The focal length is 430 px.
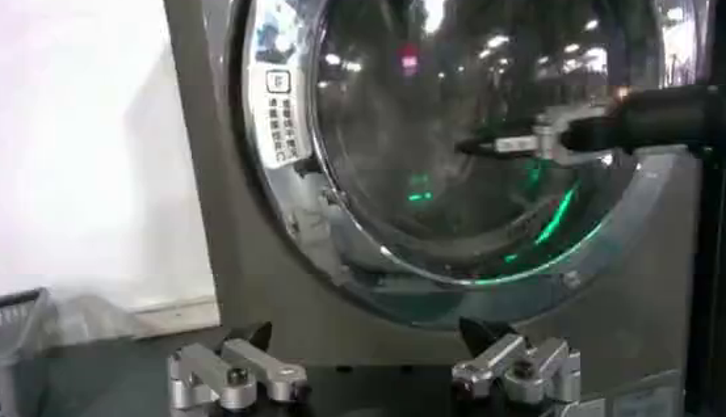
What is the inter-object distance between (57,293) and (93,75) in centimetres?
64.5

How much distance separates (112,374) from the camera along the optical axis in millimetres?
1084

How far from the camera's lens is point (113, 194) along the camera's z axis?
1235 millimetres

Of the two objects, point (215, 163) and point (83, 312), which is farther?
point (83, 312)

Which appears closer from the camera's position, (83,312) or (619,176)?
(619,176)

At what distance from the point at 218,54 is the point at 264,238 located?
8.21 inches

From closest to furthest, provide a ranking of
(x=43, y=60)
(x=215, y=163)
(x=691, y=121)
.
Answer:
(x=691, y=121)
(x=215, y=163)
(x=43, y=60)

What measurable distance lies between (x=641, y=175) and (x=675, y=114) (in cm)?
26.0

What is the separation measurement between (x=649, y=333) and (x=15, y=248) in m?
1.537

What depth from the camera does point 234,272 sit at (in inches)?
20.40

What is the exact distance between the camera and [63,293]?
1249mm

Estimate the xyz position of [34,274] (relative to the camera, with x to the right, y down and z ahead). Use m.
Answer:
(-0.963, 0.194, 1.226)

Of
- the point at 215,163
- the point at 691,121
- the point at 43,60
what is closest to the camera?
the point at 691,121

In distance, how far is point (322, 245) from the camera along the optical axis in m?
0.505

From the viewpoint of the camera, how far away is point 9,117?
1.151 metres

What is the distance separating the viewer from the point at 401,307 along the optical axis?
1.774 ft

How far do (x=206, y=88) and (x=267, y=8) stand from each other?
10.6 cm

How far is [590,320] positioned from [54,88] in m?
1.377

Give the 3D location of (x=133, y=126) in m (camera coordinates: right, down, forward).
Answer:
(-0.653, -0.232, 1.219)

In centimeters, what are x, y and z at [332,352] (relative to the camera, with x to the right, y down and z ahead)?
(-3.9, 18.4, 54.4)

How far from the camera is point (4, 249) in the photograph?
1199mm

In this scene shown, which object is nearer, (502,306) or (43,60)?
(502,306)

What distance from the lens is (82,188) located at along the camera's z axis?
1215mm
